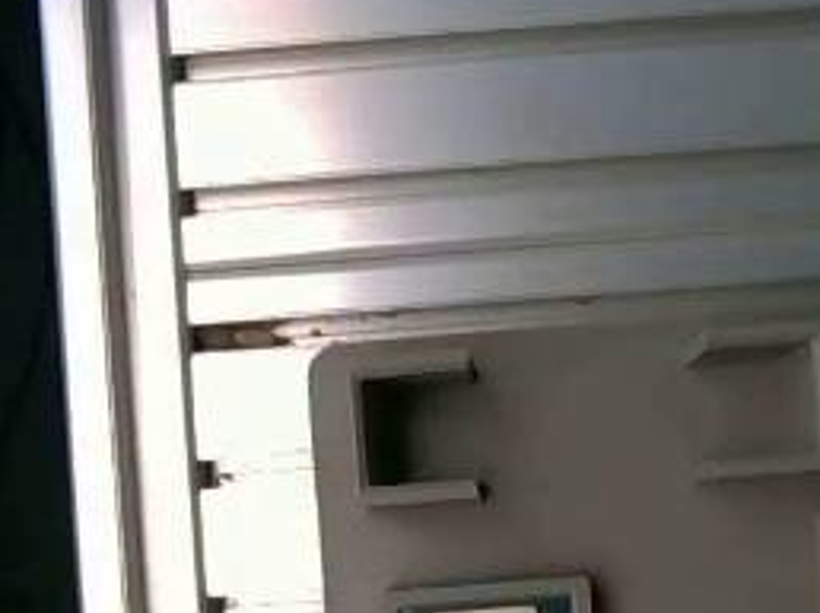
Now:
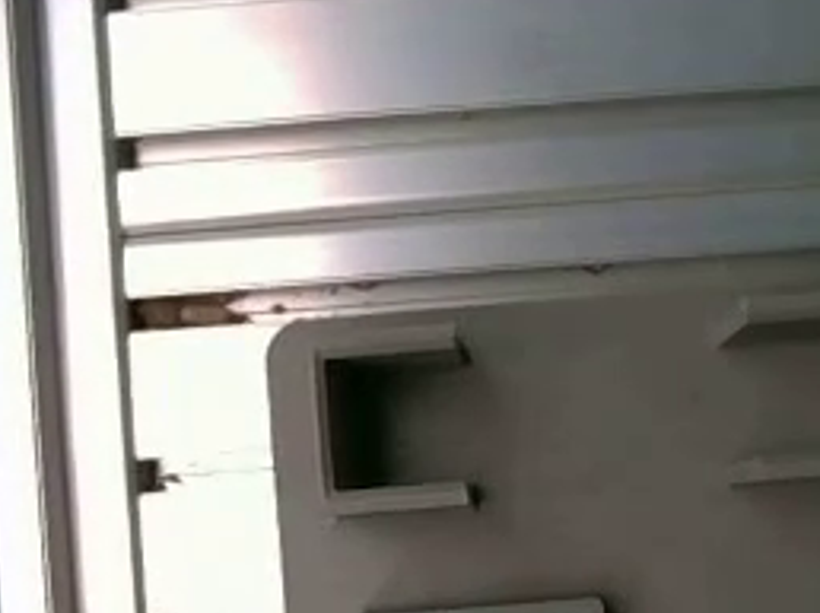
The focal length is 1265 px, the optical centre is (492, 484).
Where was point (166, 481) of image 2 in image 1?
[222, 479]
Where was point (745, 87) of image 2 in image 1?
[710, 147]
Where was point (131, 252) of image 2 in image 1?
[193, 286]
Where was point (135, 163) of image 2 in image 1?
[195, 211]
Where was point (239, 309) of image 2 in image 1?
[283, 334]
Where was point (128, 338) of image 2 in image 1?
[190, 359]
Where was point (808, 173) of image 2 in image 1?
[763, 219]
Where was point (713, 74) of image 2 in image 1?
[683, 136]
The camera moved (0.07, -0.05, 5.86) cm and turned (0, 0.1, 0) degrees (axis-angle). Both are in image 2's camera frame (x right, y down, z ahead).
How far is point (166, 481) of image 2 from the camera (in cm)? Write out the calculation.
Match in image 1: (222, 479)
Lens distortion: small
With the camera's turn undone = (222, 479) rotated by (0, -0.1, 0) degrees = (220, 479)
Disparity in x = 220 - 166 = 54 px
Pixels from centre = 220 - 492 = -272 px
Depth = (focal length · move right - pixels from centre · move ahead) / disparity = (1265 · 0.07 - (-272) · 5.86) / 54 = (88.55 - (-1593.92)) / 54 = 1682.47 / 54 = 31.2 cm
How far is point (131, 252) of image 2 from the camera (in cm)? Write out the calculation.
Match in image 1: (193, 286)
Lens distortion: small
With the camera's turn undone = (193, 286) rotated by (0, -0.1, 0) degrees = (191, 286)
Disparity in x = 191 - 131 = 60 px
Pixels from centre = 191 - 492 = -301 px
Depth = (focal length · move right - pixels from centre · move ahead) / disparity = (1265 · 0.07 - (-301) · 5.86) / 60 = (88.55 - (-1763.86)) / 60 = 1852.41 / 60 = 30.9 cm
